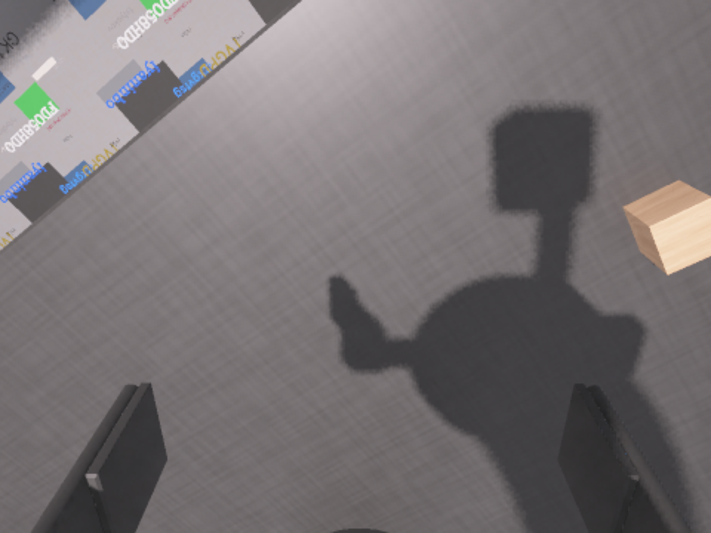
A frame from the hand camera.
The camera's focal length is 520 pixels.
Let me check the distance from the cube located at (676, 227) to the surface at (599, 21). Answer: 3.5 inches.
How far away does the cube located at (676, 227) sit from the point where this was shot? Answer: 8.4 inches.
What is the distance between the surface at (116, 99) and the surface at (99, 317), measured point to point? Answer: 27.9 inches.
